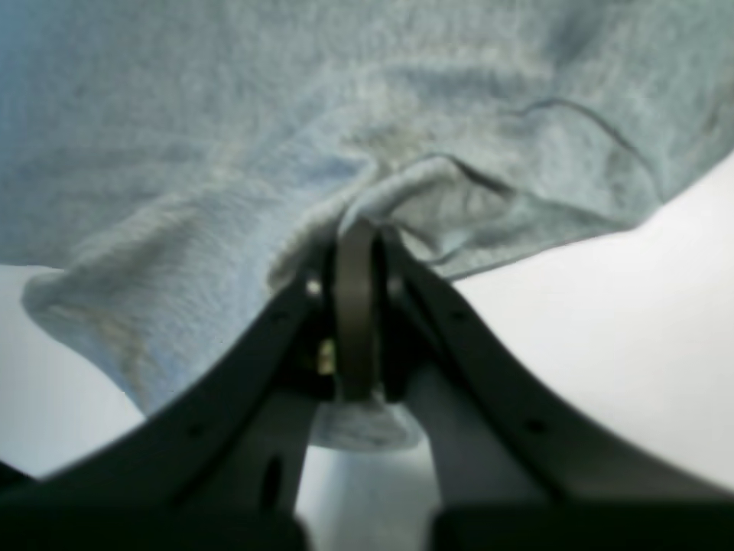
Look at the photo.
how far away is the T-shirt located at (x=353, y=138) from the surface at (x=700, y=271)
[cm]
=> Approximately 11.2 cm.
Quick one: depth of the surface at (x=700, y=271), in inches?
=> Approximately 4.2 in.
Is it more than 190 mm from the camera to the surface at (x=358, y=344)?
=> Nope.
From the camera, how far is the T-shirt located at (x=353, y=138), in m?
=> Approximately 0.151 m.
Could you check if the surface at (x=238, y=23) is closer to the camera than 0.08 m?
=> Nope.
